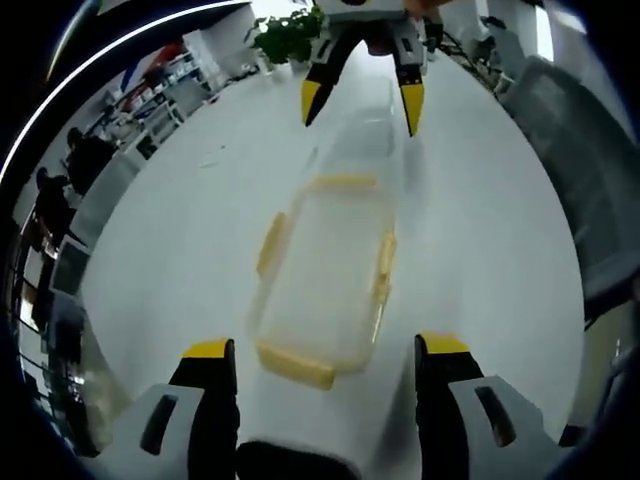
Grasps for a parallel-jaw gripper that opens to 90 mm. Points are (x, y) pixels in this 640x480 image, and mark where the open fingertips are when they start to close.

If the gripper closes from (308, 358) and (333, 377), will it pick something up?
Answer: No

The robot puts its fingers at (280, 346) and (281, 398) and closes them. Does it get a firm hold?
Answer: No

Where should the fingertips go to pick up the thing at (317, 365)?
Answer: [[322, 350], [324, 385]]

